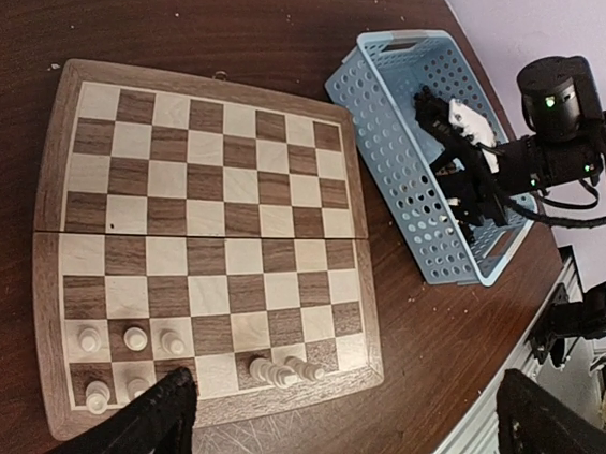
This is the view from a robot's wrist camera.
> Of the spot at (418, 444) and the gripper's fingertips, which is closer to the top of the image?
the gripper's fingertips
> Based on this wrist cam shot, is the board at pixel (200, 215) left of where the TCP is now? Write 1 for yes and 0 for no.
1
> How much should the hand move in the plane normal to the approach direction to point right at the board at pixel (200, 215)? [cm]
left: 11.3 cm and down: 2.6 cm
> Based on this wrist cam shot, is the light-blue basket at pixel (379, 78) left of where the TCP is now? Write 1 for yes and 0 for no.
0
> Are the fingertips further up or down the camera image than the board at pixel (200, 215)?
down
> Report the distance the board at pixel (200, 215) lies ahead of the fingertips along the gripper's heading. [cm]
17.1 cm
